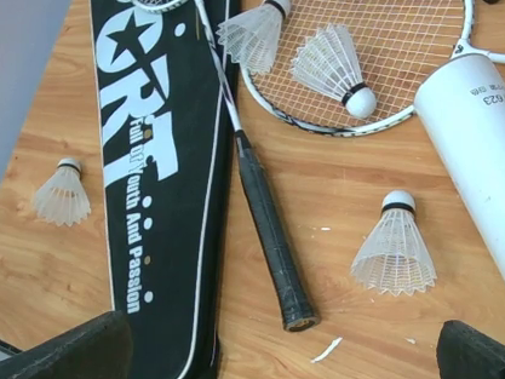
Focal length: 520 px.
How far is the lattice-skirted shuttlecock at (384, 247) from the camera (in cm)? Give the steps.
Actual size ≈ 4.8 cm
Endpoints: (356, 256), (420, 237)
Size in the image = sqrt((420 - 356)^2 + (256 - 237)^2) = 67 px
Distance = focal length * actual size / size in the image = 520 * 4.8 / 67 = 37.3 cm
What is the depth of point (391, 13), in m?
0.48
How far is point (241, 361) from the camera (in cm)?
46.3
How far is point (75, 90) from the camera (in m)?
0.69
